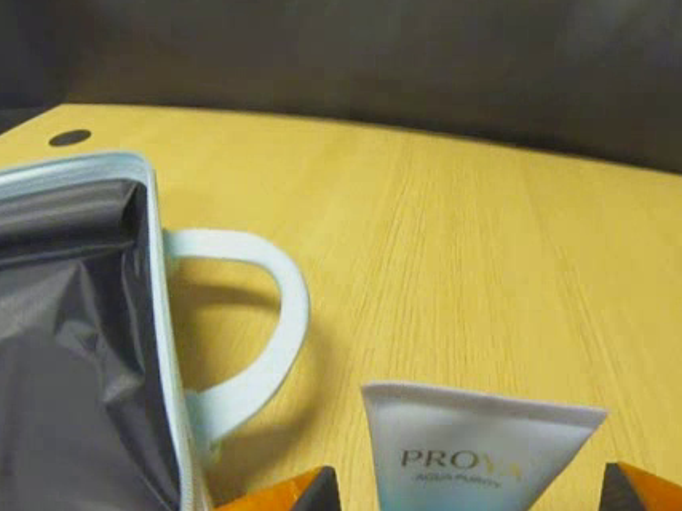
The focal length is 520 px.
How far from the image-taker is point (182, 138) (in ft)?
1.715

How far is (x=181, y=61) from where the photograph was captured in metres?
0.554

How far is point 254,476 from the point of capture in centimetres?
20.5

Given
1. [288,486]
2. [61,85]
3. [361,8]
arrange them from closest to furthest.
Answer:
[288,486] < [361,8] < [61,85]

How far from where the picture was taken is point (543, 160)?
50.5 centimetres

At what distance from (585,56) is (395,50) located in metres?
0.200

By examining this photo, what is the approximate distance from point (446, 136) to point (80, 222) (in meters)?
0.392

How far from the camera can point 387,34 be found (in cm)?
48.6

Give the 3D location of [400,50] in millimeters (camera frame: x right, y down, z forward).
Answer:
(51, -243, 494)

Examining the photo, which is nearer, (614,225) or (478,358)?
(478,358)

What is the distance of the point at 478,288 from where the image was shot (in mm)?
314

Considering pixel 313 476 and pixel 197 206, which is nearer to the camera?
pixel 313 476

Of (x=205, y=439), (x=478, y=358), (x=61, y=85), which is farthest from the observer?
(x=61, y=85)

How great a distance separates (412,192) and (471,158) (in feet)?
0.365

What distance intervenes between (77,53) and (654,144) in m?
0.742

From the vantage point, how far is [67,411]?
21.3 cm

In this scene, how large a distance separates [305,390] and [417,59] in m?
0.407

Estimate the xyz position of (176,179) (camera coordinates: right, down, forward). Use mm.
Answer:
(-151, -76, 440)

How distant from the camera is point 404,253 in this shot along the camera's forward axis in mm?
346

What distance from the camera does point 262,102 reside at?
0.569 m

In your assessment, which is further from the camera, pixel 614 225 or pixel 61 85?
pixel 61 85

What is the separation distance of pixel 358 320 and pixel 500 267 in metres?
0.113

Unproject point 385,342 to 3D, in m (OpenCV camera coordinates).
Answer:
(0.023, 0.053, 0.273)
